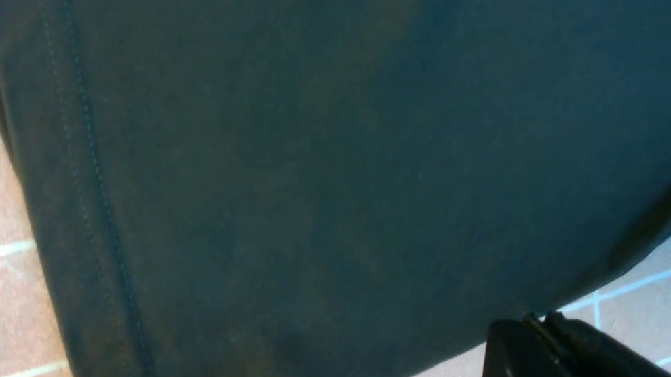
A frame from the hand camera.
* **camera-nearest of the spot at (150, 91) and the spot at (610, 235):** The spot at (150, 91).
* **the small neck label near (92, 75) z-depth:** Small neck label not visible.
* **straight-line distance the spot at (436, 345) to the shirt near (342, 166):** 8.0 cm.
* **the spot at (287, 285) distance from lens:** 20.8 cm.
